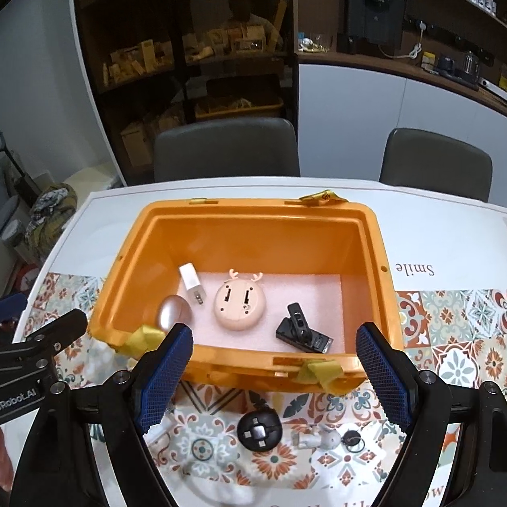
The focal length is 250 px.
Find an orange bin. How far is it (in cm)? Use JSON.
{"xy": [374, 241], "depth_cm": 24.7}
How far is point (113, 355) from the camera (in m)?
0.31
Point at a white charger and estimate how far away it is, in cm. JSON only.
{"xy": [190, 282], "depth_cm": 33.8}
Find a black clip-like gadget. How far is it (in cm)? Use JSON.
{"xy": [301, 334], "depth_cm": 28.4}
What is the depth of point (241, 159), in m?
0.58
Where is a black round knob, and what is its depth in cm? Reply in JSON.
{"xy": [259, 425], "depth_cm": 24.1}
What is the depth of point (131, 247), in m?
0.26
